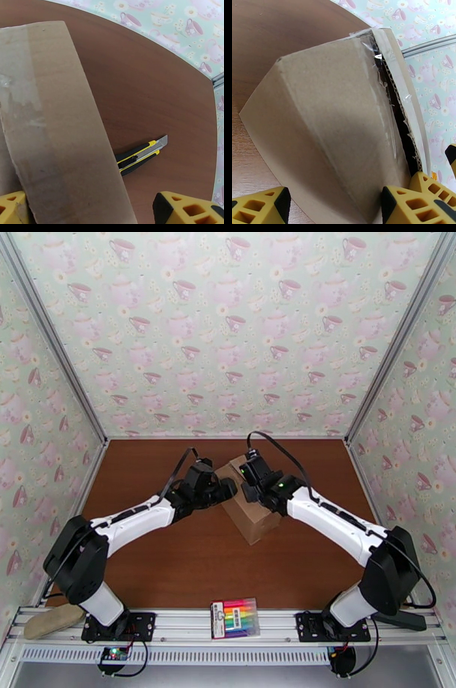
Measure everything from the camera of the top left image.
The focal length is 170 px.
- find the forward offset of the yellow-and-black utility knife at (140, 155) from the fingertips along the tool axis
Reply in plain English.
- 17.1 centimeters more.
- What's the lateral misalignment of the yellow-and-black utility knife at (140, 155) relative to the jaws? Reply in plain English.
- 7.7 centimeters right, approximately.
